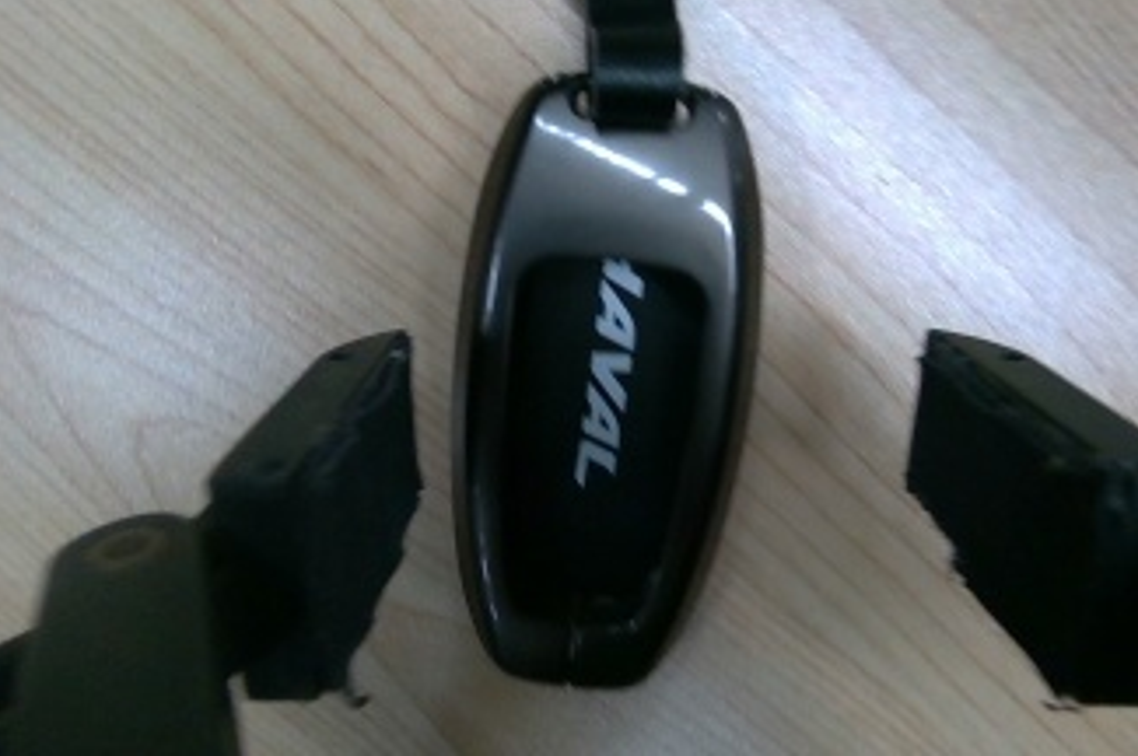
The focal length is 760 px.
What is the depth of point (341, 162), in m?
0.12
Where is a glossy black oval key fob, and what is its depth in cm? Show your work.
Position in the image: (611, 278)
Edge pixels: (576, 684), (626, 130)
Span in the image = sqrt((626 - 576)^2 + (684 - 130)^2) = 556 px
Actual span ≈ 8.1 cm
Distance = focal length * actual span / span in the image = 760 * 8.1 / 556 = 11.1 cm
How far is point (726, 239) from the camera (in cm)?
10.2
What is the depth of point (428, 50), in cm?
11.5
